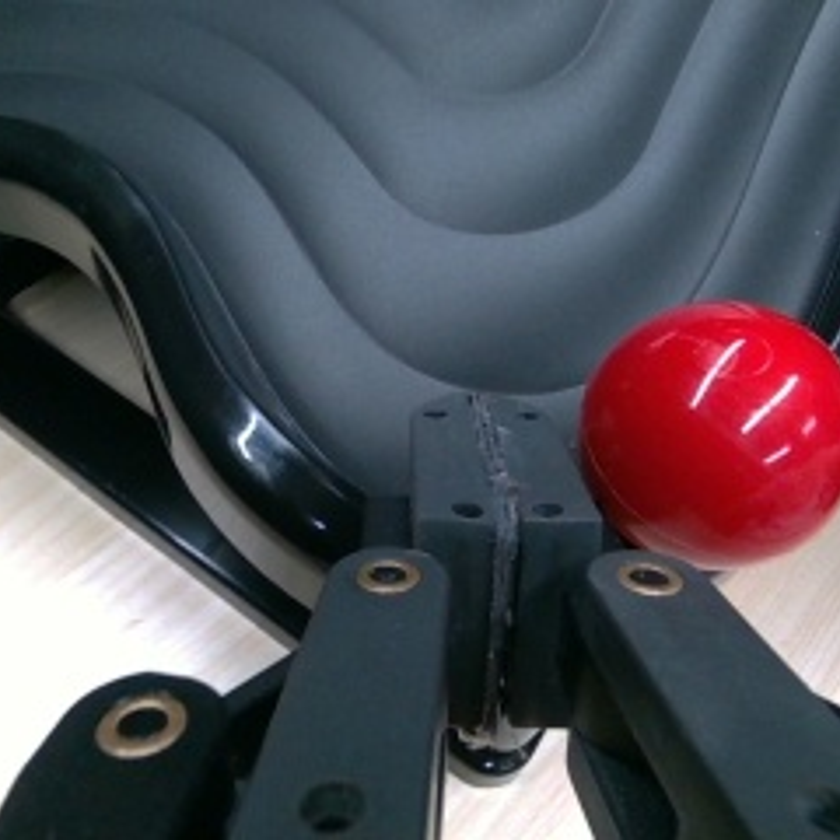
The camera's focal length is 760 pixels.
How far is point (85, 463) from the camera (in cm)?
22.4
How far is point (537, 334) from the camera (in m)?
0.178
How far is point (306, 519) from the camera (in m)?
0.102
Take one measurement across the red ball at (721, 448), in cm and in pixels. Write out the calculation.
Actual span ≈ 3.8 cm
Endpoints: (721, 302), (721, 565)
Span in pixels = 565 − 302 = 263 px
